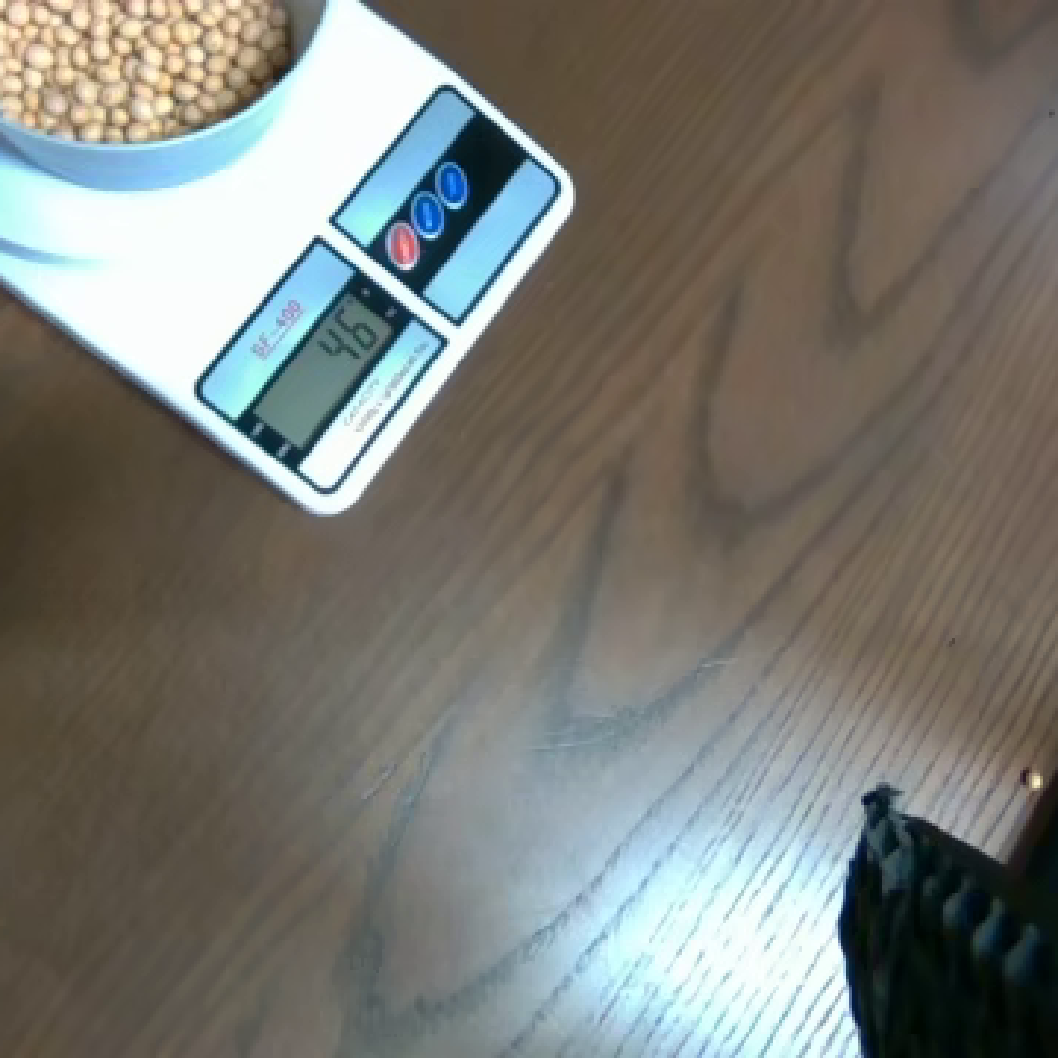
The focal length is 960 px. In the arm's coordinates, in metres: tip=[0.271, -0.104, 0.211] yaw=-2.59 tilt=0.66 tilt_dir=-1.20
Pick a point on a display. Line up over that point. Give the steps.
Display: at (339, 351)
Spot straight below the gripper: (325, 760)
Offset right in the image ~ 0.000 m
Offset up in the image ~ 0.132 m
Image right, in the arm's axes = (cos(yaw), sin(yaw)) = (cos(-2.59), sin(-2.59)) = (-0.852, -0.524)
Image up, in the arm's axes = (-sin(yaw), cos(yaw)) = (0.524, -0.852)
Move = offset right * image right + offset up * image up = 0.000 * (-0.852, -0.524) + 0.132 * (0.524, -0.852) = (0.069, -0.112) m
New position = tip + move = (0.271, -0.104) + (0.069, -0.112) = (0.340, -0.216) m
Distance to move = sqrt(0.069**2 + (-0.112)**2) = 0.132 m
Lined up before the move (within 0.02 m)? 0.132 >= 0.02, so no
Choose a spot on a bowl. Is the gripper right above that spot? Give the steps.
Bowl: at (116, 166)
Spot straight below the gripper: (325, 760)
Offset right in the image ~ -0.064 m
Offset up in the image ~ 0.159 m
Image right, in the arm's axes = (cos(yaw), sin(yaw)) = (cos(-2.59), sin(-2.59)) = (-0.852, -0.524)
Image up, in the arm's axes = (-sin(yaw), cos(yaw)) = (0.524, -0.852)
Move = offset right * image right + offset up * image up = -0.064 * (-0.852, -0.524) + 0.159 * (0.524, -0.852) = (0.138, -0.102) m
New position = tip + move = (0.271, -0.104) + (0.138, -0.102) = (0.409, -0.206) m
Distance to move = sqrt(0.138**2 + (-0.102)**2) = 0.172 m
Lined up (within 0.02 m)? 0.172 >= 0.02, so no
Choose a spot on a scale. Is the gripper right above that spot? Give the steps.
Scale: at (286, 289)
Spot straight below the gripper: (325, 760)
Offset right in the image ~ -0.018 m
Offset up in the image ~ 0.150 m
Image right, in the arm's axes = (cos(yaw), sin(yaw)) = (cos(-2.59), sin(-2.59)) = (-0.852, -0.524)
Image up, in the arm's axes = (-sin(yaw), cos(yaw)) = (0.524, -0.852)
Move = offset right * image right + offset up * image up = -0.018 * (-0.852, -0.524) + 0.150 * (0.524, -0.852) = (0.094, -0.118) m
New position = tip + move = (0.271, -0.104) + (0.094, -0.118) = (0.365, -0.222) m
Distance to move = sqrt(0.094**2 + (-0.118)**2) = 0.151 m
Lined up (within 0.02 m)? 0.151 >= 0.02, so no
